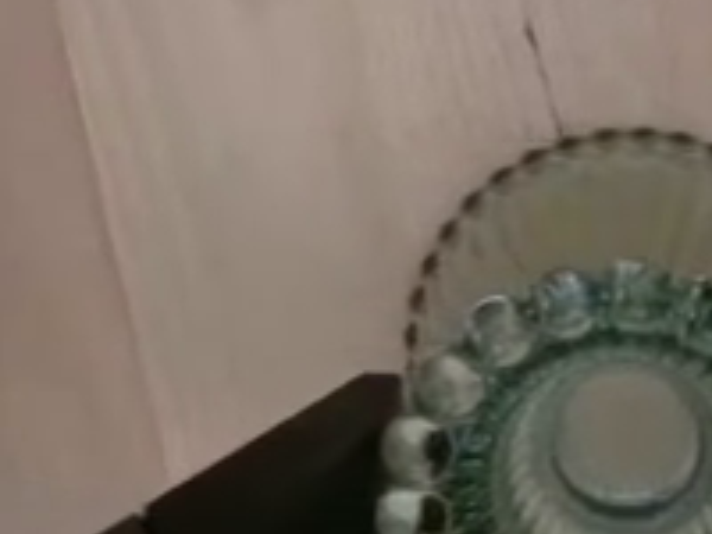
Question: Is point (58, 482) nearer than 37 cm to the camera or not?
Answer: Yes

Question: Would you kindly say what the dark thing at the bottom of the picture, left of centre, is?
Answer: Probably part of the gripper

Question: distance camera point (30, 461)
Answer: Roughly 20.1 cm.

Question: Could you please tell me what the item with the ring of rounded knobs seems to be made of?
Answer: It seems to be made of clear, slightly greenish glass.

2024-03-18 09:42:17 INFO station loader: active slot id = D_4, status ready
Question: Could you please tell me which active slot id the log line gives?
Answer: The active slot id is D_4.

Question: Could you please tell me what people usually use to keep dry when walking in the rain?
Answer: An umbrella or a raincoat

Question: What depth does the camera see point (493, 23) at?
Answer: 17.8 cm from the camera.

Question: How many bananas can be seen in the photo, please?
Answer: None

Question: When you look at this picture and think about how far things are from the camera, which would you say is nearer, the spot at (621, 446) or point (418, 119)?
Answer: I'd say the spot at (621, 446).

